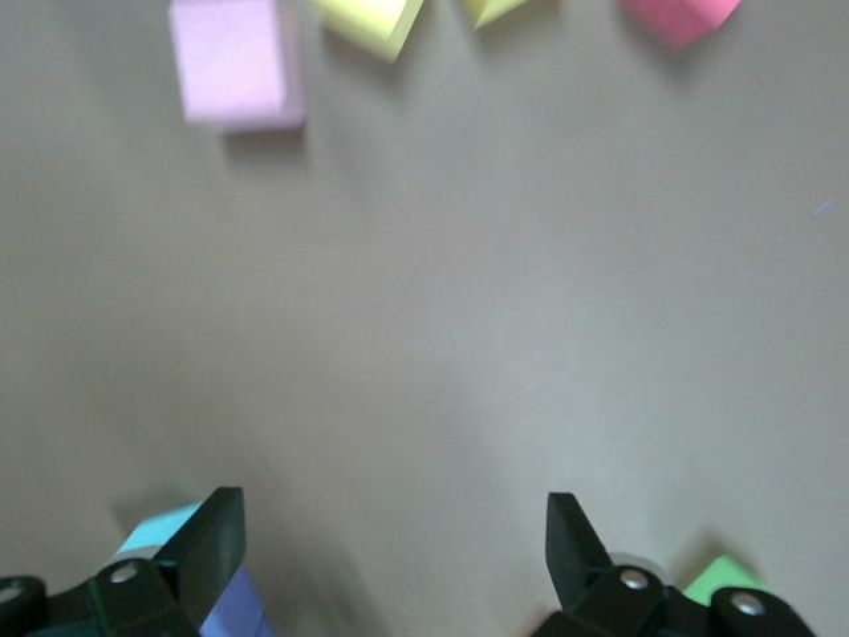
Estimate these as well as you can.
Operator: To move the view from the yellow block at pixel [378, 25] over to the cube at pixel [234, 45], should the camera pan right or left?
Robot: left
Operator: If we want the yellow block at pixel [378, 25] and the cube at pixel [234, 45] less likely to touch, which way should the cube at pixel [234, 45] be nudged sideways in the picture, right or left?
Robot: left
